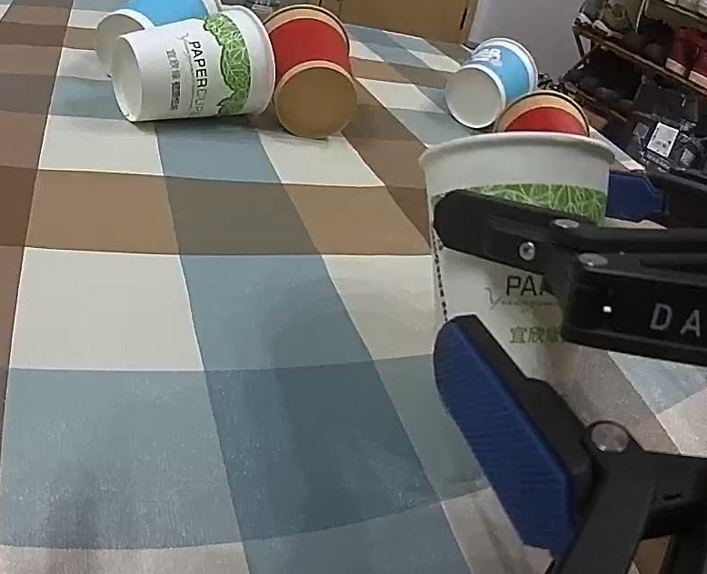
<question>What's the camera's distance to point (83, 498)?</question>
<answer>13.7 centimetres.</answer>
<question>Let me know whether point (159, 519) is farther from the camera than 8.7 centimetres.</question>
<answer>Yes.</answer>
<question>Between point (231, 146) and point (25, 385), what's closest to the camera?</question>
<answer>Point (25, 385).</answer>
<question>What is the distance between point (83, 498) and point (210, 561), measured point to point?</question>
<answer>4.0 centimetres.</answer>
